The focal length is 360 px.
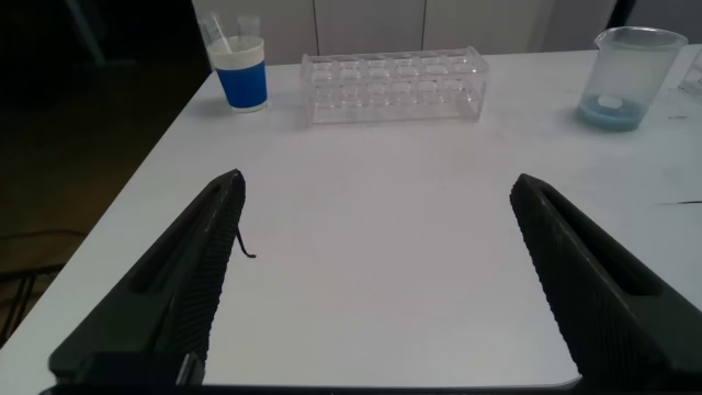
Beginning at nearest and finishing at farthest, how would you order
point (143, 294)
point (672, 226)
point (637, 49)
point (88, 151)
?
1. point (143, 294)
2. point (672, 226)
3. point (637, 49)
4. point (88, 151)

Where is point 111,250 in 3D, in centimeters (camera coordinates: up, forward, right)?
(-5.2, 33.7, -22.3)

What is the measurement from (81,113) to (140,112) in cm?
41.7

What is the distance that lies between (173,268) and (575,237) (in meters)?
0.09

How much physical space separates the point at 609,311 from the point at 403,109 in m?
0.44

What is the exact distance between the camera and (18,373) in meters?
0.25

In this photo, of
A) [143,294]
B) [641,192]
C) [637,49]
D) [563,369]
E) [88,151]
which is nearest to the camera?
[143,294]

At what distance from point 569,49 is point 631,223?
3.841 feet

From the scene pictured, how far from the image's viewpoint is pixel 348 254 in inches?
12.53

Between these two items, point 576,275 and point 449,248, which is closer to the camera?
point 576,275

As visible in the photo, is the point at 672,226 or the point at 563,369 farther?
the point at 672,226

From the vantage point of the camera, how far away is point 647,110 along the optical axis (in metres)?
0.48

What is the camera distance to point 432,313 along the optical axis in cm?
27.0

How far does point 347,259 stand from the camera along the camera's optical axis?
31.3 cm

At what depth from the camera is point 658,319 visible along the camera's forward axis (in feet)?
0.21

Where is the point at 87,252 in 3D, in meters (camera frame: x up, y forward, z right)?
(-0.054, 0.336, -0.246)

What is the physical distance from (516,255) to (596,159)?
0.630 feet

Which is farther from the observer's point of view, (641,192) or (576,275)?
(641,192)

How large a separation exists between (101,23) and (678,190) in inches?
155.23

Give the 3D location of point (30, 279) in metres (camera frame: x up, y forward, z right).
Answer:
(-0.247, 1.045, -0.935)

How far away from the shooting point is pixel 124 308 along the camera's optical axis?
0.223ft

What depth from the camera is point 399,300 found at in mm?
281

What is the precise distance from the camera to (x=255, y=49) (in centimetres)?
47.8
